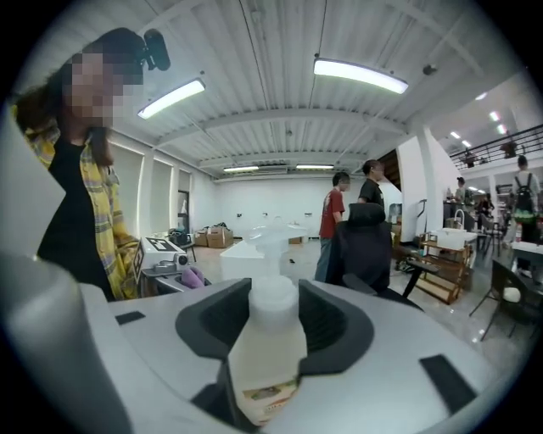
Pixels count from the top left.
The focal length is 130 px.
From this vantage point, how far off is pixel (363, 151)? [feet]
Close to 10.6 feet.
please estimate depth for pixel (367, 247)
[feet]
2.8 feet.
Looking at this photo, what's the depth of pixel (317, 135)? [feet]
8.9 feet or so.
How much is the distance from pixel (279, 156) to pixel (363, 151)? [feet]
About 8.7 feet apart.
